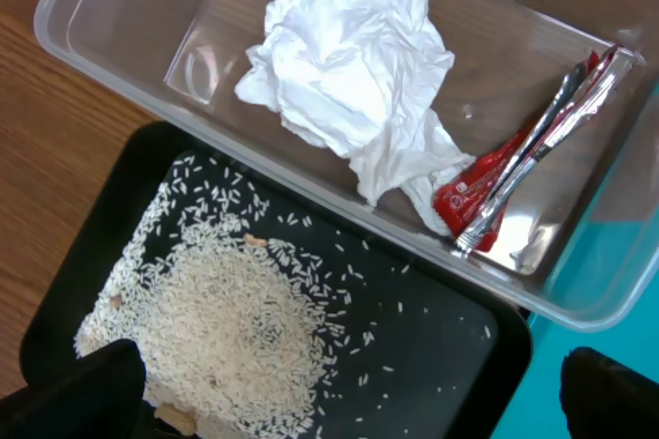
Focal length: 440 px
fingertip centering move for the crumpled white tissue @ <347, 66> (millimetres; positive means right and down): [-4, -33]
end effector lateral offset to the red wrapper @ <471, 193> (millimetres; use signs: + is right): +70
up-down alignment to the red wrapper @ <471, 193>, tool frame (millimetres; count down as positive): +33
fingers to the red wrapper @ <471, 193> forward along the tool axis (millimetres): 168
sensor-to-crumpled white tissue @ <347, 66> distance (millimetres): 268
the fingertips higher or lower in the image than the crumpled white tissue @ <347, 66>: lower
